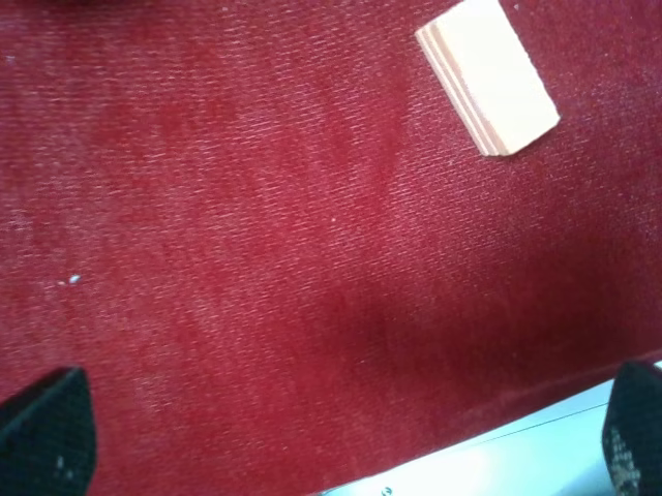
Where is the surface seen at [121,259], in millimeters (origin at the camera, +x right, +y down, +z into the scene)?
(-96, 4, 281)

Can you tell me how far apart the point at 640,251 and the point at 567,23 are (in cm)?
11.8

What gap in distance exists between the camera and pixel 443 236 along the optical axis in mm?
302

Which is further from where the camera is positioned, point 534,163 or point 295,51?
point 534,163

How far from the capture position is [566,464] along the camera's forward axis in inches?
13.25

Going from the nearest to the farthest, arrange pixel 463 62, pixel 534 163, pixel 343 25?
pixel 463 62
pixel 343 25
pixel 534 163

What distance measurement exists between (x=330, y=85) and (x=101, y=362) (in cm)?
16.3

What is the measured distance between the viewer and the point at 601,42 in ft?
0.979

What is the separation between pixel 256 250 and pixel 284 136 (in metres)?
0.054

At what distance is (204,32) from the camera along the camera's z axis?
0.889ft

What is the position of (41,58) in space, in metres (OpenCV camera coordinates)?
(-0.122, -0.080, 0.263)

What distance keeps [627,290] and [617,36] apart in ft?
0.409

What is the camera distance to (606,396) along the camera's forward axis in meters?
0.334

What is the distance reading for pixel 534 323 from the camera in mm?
317

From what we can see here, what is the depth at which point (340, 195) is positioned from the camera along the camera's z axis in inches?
11.47

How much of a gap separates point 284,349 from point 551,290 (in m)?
0.136

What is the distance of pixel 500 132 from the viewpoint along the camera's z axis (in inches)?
10.39

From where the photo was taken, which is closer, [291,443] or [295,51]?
[295,51]

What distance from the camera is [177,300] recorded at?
28.8 cm

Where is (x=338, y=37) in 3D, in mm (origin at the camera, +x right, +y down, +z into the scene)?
(1, -95, 280)

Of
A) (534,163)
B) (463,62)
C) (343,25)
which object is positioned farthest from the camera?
(534,163)

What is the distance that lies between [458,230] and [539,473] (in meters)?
0.140

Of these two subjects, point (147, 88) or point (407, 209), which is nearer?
point (147, 88)
